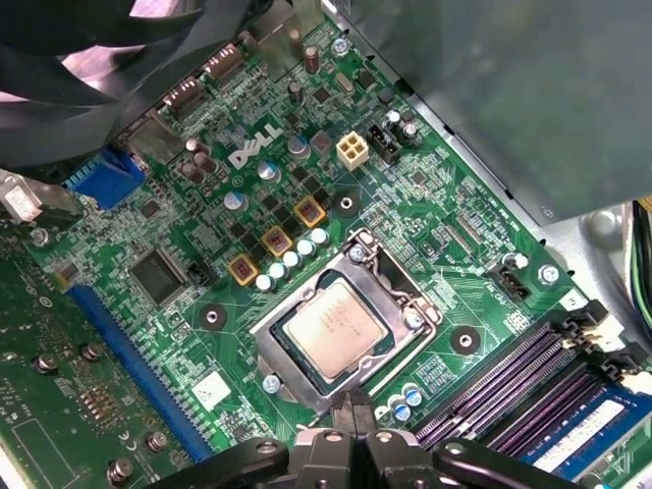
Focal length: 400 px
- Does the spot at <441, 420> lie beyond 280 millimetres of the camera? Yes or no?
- No.
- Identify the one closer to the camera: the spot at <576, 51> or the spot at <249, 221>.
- The spot at <576, 51> is closest.
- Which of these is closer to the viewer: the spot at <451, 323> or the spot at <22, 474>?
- The spot at <22, 474> is closer to the camera.
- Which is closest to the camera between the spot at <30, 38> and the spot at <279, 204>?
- The spot at <30, 38> is closer to the camera.
